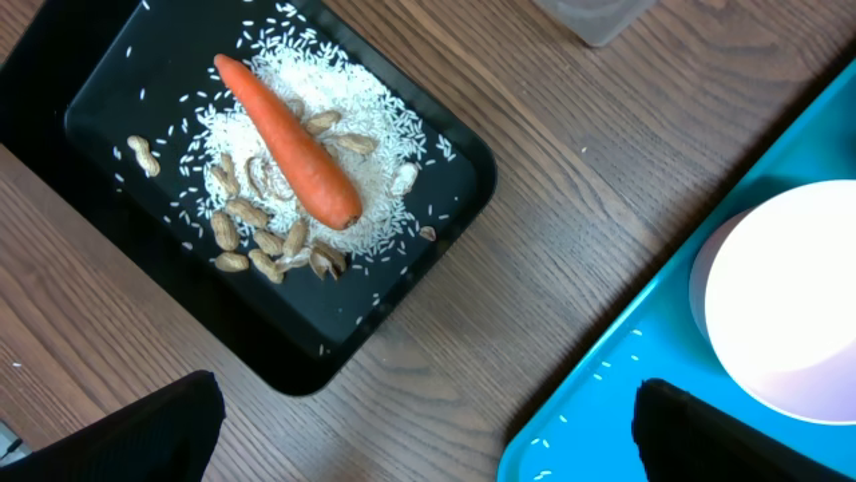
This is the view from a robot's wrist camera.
Should the gripper translate right or left in the image frame to increase separation from the carrot at (325, 192)?
Answer: right
Image-frame direction for moving the black tray at (72, 109) into line with the gripper: left or right?
Answer: right
State whether the fingertips appear to the right or left of the teal tray at (571, 446) in the image.
Answer: left
To be placed on the carrot at (325, 192), does the teal tray at (571, 446) have to go down or up in the frame?
Answer: up
Direction in the image for moving the black tray at (72, 109) to the carrot at (325, 192)? Answer up or down.
Answer: down
